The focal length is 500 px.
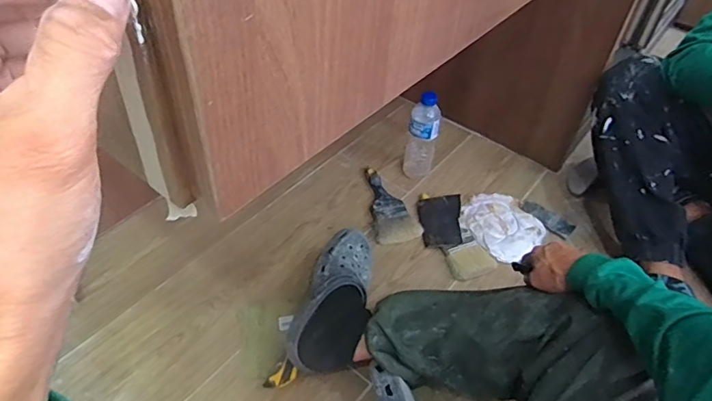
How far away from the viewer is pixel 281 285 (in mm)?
947

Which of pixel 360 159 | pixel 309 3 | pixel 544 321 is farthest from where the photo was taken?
pixel 360 159

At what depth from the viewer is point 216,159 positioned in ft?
0.762

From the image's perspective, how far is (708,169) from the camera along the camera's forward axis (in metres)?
0.994

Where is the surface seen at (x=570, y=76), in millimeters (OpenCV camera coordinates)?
(460, -265, 1073)

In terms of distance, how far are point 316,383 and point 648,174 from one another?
721 mm

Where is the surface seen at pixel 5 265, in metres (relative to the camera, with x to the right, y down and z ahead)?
(-0.101, 0.019, 0.145)

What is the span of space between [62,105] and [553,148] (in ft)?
3.969

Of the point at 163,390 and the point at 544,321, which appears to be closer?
the point at 544,321

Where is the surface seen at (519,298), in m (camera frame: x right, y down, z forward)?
(0.224, 0.133, 0.684)

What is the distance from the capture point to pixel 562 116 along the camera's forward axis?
1149 mm

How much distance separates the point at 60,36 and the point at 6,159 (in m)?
0.041

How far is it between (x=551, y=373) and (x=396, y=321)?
22.7 centimetres

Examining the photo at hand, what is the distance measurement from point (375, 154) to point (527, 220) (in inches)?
15.05

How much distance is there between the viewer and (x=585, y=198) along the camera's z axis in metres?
1.129

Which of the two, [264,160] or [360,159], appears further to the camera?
[360,159]

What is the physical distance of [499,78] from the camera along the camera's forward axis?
1.165 metres

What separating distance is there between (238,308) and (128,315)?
18.8 cm

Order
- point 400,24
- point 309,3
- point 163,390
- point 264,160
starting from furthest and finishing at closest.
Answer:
point 163,390
point 400,24
point 264,160
point 309,3

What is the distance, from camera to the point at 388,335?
730 millimetres

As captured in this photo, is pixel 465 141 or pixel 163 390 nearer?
pixel 163 390

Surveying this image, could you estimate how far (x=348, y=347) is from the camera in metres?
0.787

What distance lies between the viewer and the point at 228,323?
0.878 meters
